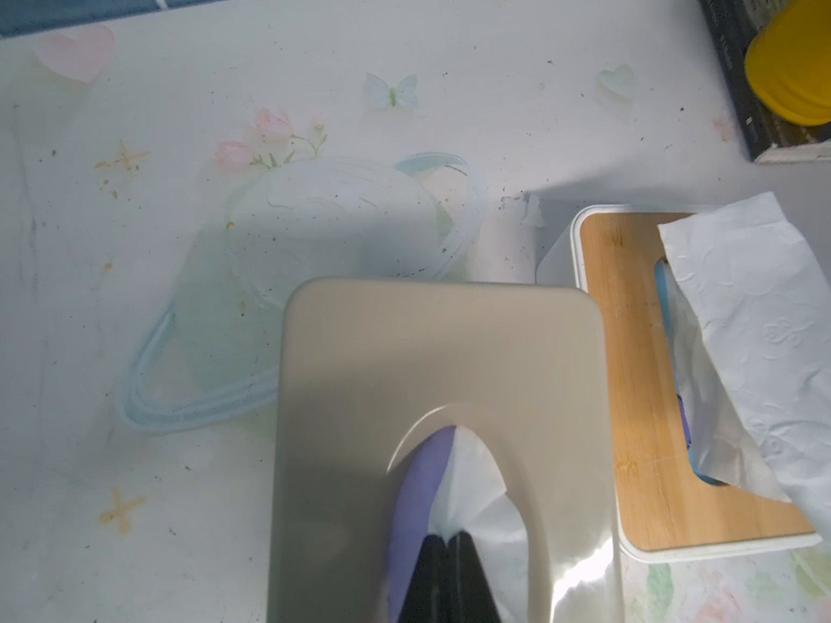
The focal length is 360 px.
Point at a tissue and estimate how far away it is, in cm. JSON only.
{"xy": [741, 258], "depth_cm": 16.0}
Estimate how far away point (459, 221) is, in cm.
26.8
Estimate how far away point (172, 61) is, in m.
0.27
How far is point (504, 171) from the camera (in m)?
0.28
